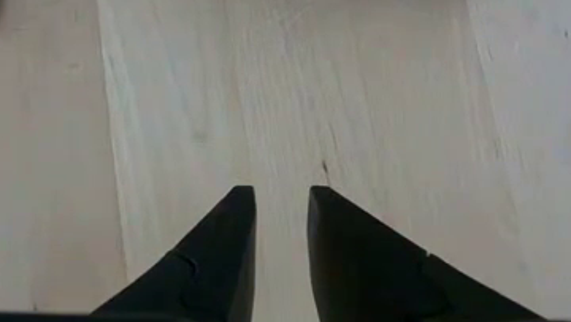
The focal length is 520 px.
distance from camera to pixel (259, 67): 18.5 centimetres
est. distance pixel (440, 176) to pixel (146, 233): 10.5 centimetres
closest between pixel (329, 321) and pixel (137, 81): Pixel (329, 321)
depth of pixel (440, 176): 19.2 centimetres
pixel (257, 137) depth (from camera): 18.2 centimetres
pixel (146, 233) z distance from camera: 17.1 centimetres
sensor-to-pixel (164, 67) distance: 17.8 centimetres
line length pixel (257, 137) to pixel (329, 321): 9.9 centimetres
